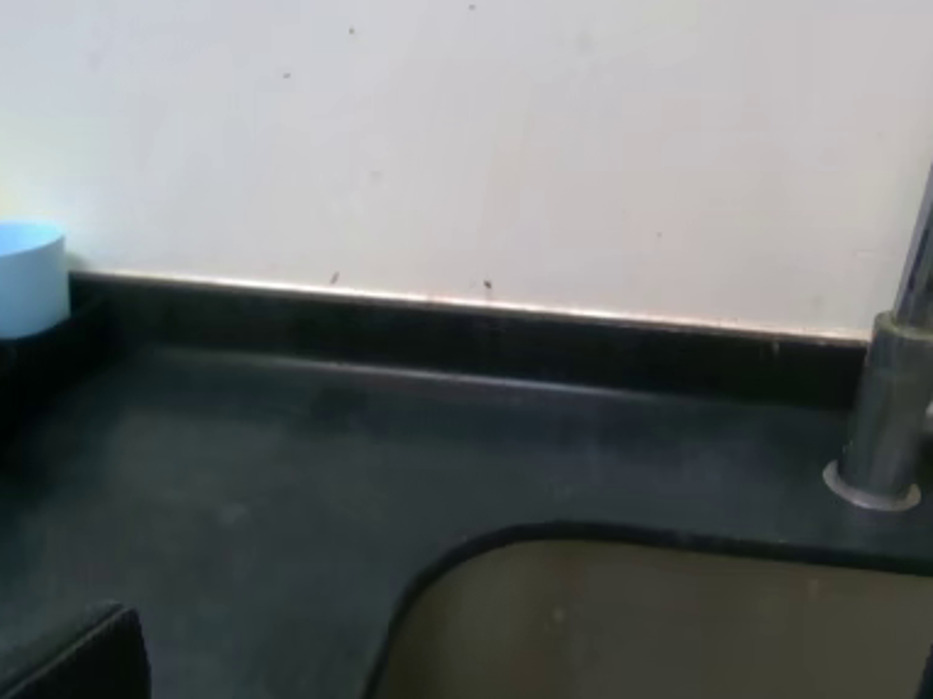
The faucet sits 12.7 inches from the gripper's fingertips.
